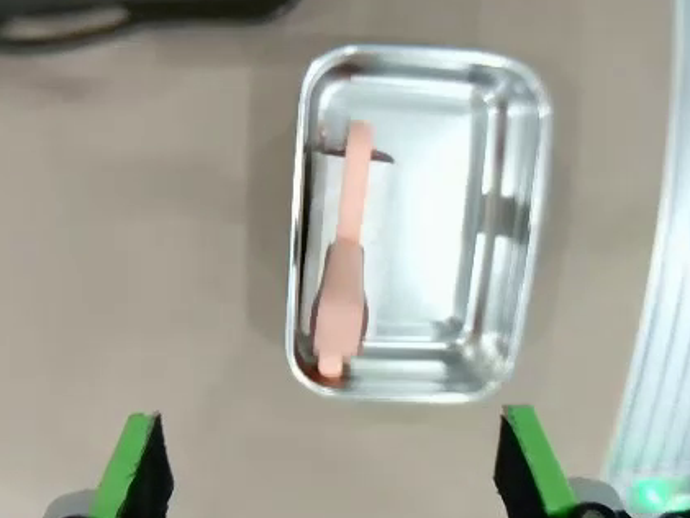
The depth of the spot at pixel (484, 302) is 0.361 metres.
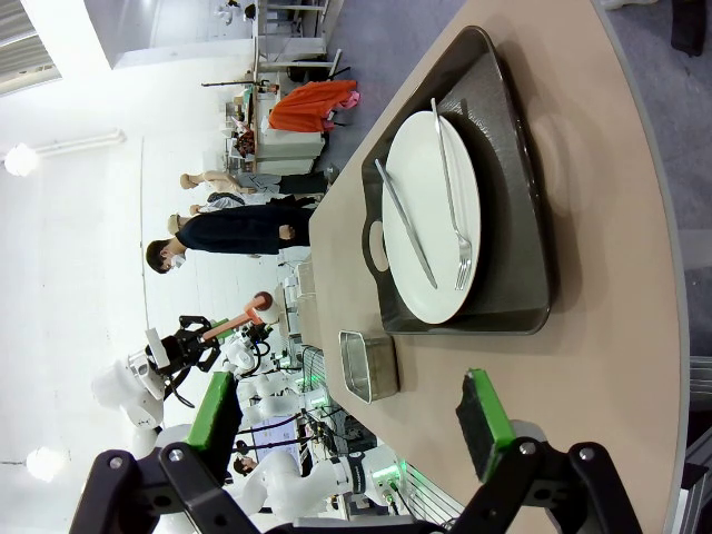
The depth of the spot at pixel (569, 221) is 0.292 metres.
